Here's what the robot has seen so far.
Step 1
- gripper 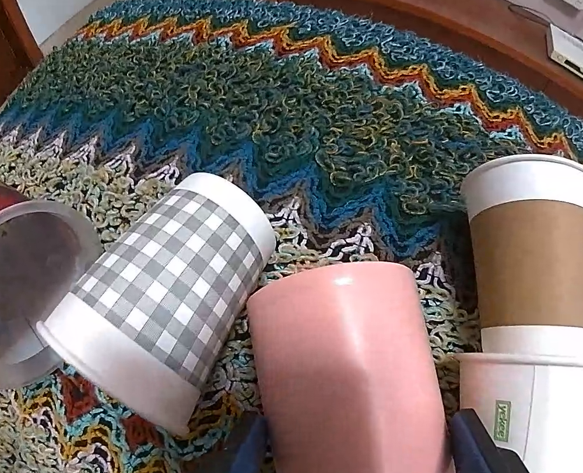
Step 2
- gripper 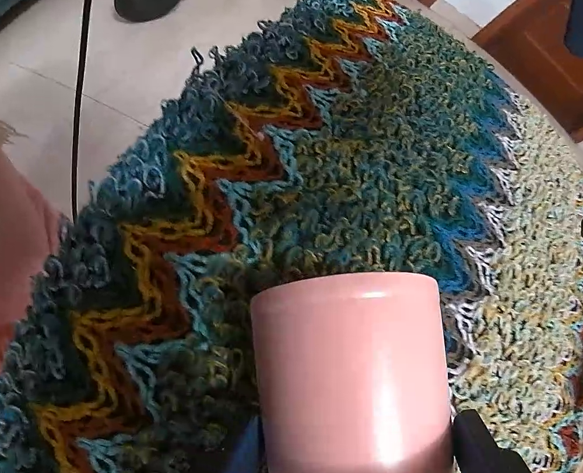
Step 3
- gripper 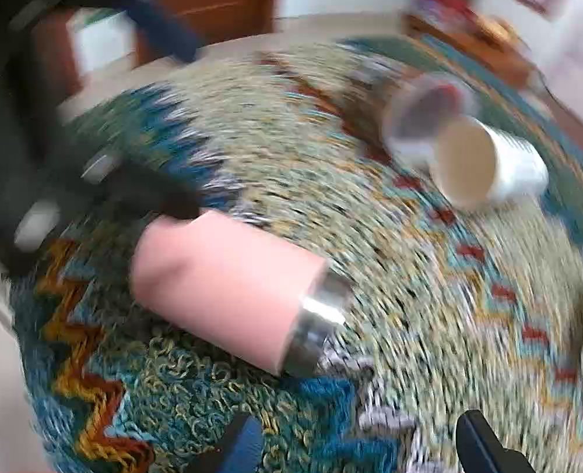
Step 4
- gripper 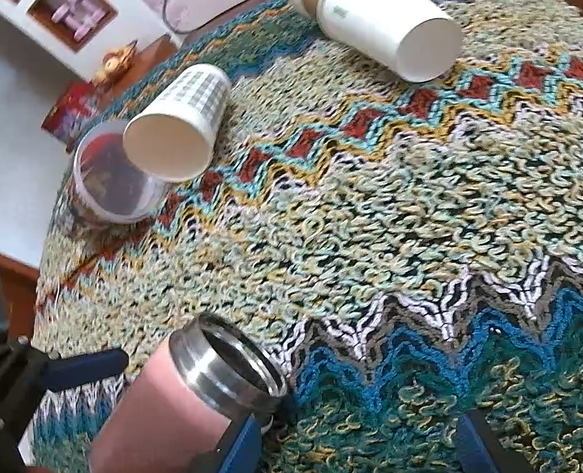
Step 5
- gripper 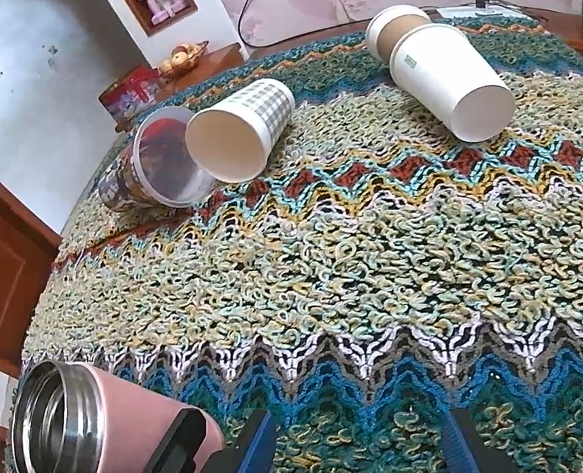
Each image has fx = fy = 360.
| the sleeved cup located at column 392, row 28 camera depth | 11.0 inches |
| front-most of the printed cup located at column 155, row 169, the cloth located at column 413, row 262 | The cloth |
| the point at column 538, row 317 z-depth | 5.5 inches |
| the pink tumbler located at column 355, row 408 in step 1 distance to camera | 3.5 inches |
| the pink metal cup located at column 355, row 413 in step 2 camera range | 3.3 inches |
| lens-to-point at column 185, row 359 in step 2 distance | 5.1 inches |
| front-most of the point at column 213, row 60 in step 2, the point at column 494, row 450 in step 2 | The point at column 494, row 450 in step 2 |
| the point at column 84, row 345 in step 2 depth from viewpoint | 4.7 inches |
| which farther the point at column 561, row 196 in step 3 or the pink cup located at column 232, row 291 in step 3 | The point at column 561, row 196 in step 3 |
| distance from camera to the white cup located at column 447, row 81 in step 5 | 8.1 inches |
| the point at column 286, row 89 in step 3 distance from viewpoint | 14.3 inches |
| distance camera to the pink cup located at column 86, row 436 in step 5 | 4.0 inches |
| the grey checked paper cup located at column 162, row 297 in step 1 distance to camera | 4.3 inches |
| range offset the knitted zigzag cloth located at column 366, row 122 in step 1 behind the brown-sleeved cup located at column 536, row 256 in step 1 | 3.7 inches |
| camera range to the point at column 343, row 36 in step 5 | 18.0 inches |
